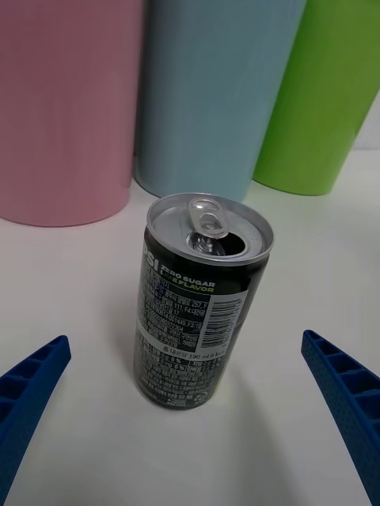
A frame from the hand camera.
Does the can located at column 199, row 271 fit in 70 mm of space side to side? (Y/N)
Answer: Y.
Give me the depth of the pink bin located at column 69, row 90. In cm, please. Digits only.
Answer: 22.6
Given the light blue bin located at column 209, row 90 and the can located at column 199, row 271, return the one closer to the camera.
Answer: can
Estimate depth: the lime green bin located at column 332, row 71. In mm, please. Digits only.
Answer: 349
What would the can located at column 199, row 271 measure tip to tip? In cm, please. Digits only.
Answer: 11.1
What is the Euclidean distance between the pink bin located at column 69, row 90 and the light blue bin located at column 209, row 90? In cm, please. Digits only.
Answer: 12.8
